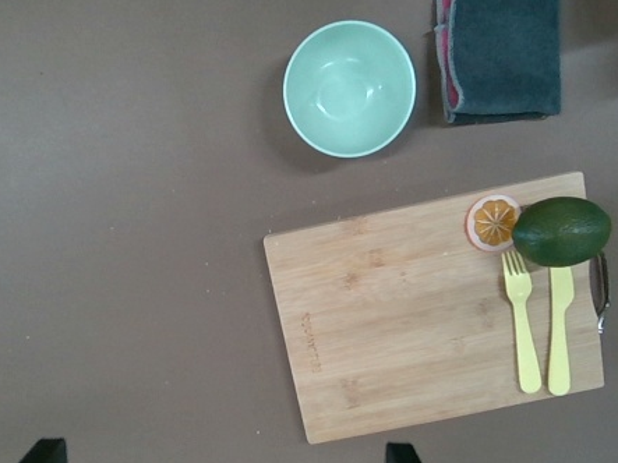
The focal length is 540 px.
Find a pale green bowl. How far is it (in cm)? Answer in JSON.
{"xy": [349, 88], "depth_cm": 52.7}
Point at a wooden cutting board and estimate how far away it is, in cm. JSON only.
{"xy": [395, 311], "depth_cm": 56.8}
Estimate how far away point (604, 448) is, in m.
0.608
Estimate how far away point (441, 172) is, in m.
0.553
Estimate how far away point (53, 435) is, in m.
0.618
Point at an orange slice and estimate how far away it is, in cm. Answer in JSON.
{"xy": [491, 218], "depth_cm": 54.3}
